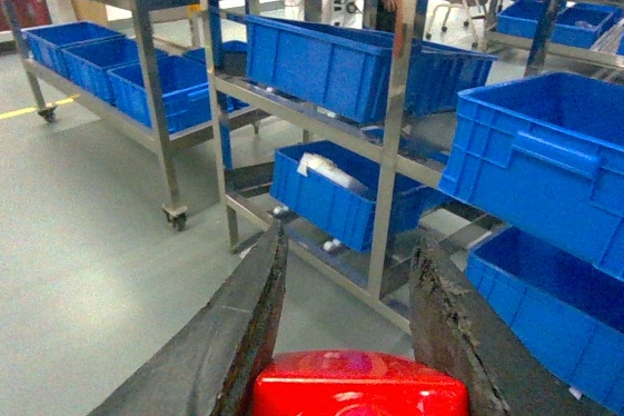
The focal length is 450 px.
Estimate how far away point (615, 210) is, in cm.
54.6
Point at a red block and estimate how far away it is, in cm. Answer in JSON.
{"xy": [360, 394], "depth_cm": 6.7}
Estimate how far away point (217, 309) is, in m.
0.072
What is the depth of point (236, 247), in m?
1.628
